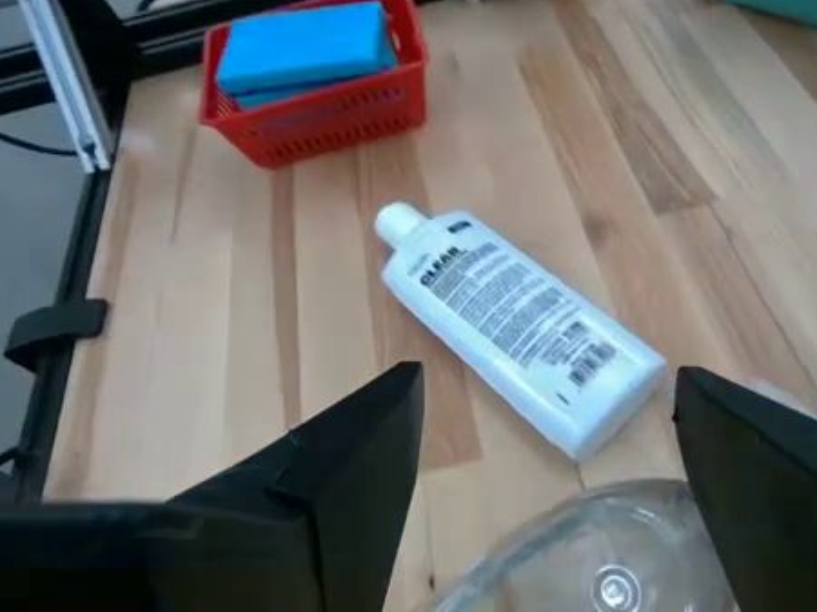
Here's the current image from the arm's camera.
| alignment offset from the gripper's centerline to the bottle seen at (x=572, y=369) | right 2.5 cm, then down 7.3 cm |
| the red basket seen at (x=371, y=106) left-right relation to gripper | left |
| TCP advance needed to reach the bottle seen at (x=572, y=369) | 14.3 cm |
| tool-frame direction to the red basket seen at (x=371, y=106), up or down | up |
